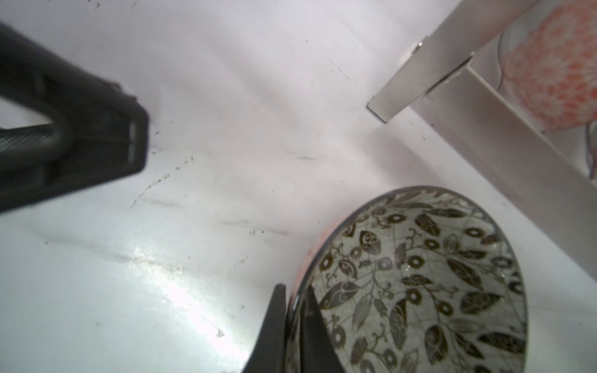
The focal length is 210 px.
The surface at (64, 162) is 103 millimetres above the counter.
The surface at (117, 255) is 0 millimetres above the counter.
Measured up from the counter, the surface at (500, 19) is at 86 millimetres.
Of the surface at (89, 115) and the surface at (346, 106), the surface at (346, 106) is lower.
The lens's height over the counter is 147 millimetres.
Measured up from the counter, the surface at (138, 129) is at 98 millimetres.
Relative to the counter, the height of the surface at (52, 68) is 110 millimetres.
